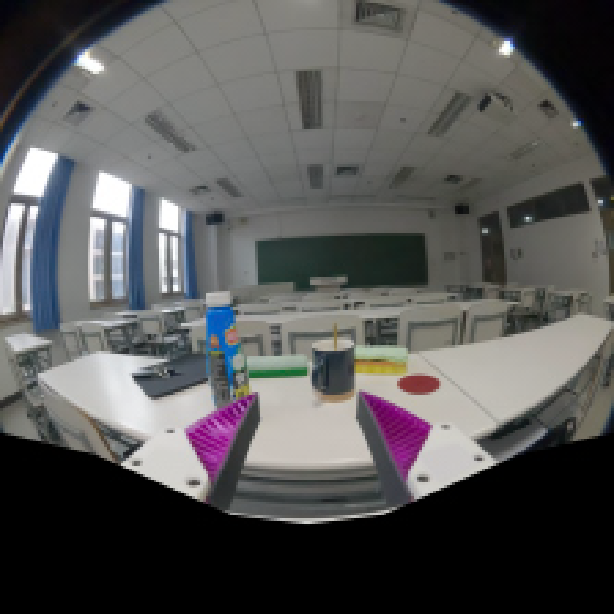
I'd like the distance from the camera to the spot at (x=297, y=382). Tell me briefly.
Somewhere near 0.51 m.
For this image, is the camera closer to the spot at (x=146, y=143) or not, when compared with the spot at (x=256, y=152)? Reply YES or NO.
YES
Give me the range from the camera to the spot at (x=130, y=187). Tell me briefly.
About 2.94 m from the camera.
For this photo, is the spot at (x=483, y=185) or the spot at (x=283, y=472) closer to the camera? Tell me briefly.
The spot at (x=283, y=472) is in front.
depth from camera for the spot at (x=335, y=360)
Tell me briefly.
I'd estimate 0.40 m.
